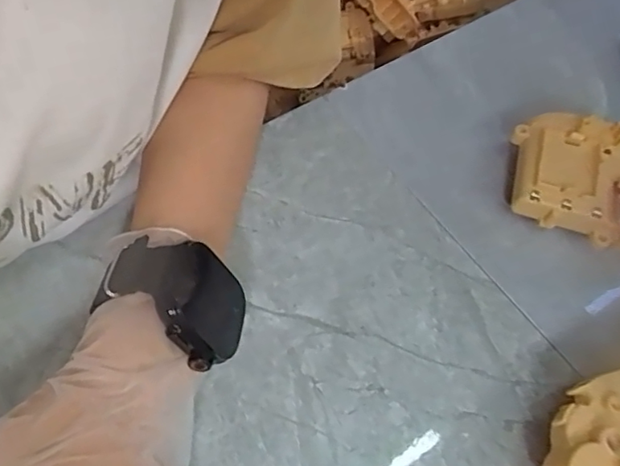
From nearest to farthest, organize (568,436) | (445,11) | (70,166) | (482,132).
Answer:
(70,166) < (568,436) < (482,132) < (445,11)

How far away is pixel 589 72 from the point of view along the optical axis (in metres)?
0.444

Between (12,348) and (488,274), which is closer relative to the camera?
(12,348)

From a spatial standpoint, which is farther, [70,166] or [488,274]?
[488,274]

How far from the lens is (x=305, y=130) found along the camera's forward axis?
35.4cm

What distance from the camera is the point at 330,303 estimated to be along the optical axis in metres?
0.302

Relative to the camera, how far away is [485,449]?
281 millimetres

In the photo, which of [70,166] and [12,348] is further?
[12,348]

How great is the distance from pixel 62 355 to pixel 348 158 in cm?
19.5

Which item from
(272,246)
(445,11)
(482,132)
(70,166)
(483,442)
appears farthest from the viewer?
(445,11)

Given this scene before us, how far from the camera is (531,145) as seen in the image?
0.344 meters

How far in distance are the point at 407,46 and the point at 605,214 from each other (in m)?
0.267

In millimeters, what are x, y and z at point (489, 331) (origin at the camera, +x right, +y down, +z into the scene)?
(95, 53, 311)

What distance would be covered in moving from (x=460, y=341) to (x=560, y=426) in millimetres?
61

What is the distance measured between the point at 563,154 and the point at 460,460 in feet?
0.607

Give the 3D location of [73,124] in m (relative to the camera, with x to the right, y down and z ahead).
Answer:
(-0.083, -0.038, 0.191)

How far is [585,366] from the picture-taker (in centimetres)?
30.1

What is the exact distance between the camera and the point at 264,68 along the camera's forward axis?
0.284 meters

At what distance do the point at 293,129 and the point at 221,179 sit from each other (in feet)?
0.303

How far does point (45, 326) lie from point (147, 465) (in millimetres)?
103

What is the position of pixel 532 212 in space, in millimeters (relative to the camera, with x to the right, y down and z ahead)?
(127, -12, 334)

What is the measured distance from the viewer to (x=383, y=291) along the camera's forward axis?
0.310 meters

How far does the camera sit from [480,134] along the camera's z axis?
379 millimetres
